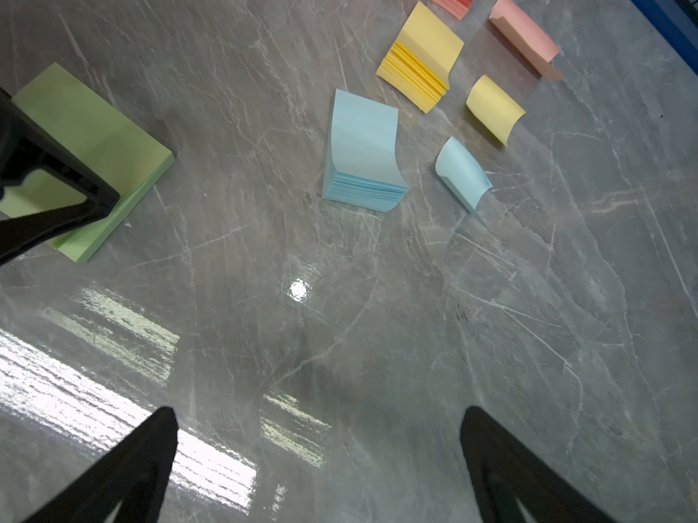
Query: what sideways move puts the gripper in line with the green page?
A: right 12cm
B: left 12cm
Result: B: left 12cm
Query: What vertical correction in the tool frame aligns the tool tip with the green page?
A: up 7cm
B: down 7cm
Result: A: up 7cm
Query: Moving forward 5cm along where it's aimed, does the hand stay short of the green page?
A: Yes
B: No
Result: A: Yes
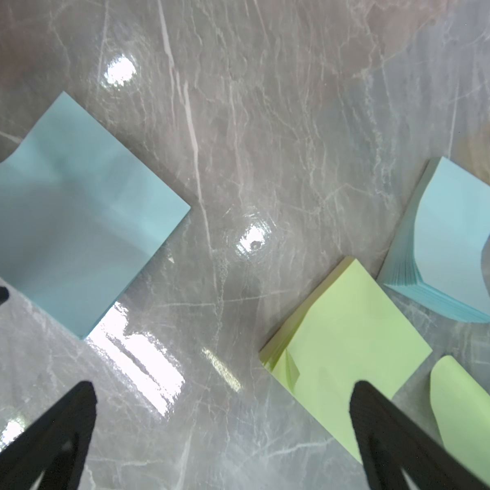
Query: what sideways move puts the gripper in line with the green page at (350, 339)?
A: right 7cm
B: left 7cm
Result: A: right 7cm
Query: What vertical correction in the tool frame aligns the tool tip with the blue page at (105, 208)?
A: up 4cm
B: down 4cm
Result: A: up 4cm
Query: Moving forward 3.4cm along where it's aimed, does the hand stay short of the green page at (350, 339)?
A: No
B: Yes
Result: B: Yes
